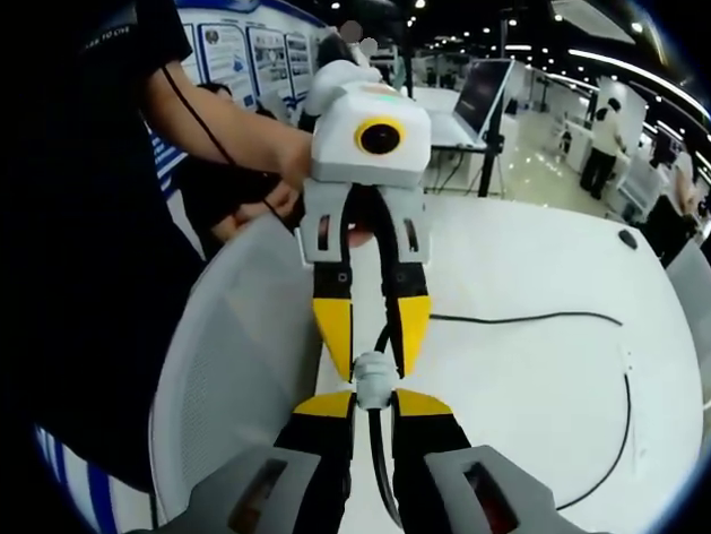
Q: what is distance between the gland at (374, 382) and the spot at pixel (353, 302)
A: 27.2 centimetres.
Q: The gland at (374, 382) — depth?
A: 11.1 centimetres.
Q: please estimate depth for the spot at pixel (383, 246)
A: 16.5 centimetres.
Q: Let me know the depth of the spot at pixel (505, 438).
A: 20.5 centimetres.
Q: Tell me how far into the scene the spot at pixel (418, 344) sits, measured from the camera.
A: 13.0 centimetres.
